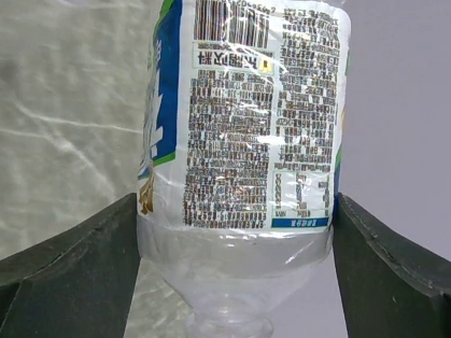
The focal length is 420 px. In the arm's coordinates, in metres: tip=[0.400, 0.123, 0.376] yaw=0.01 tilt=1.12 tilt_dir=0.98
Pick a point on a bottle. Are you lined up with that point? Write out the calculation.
Bottle: at (239, 172)
Going straight down, the gripper lands at: (236, 203)
Error right in the picture ≈ -0.018 m
Error up in the picture ≈ 0.013 m
Picture right, in the arm's axes = (cos(yaw), sin(yaw)) = (cos(0.01), sin(0.01)) = (1.000, 0.010)
Picture up, in the arm's axes = (-sin(yaw), cos(yaw)) = (-0.010, 1.000)
Move = error right × picture right + error up × picture up = -0.018 × (1.000, 0.010) + 0.013 × (-0.010, 1.000) = (-0.018, 0.013) m
Target = tip + move = (0.400, 0.123) + (-0.018, 0.013) = (0.382, 0.136) m
Distance to move = √((-0.018)² + 0.013²) = 0.022 m
Lined up (within 0.02 m)? 0.022 ≥ 0.02, so no
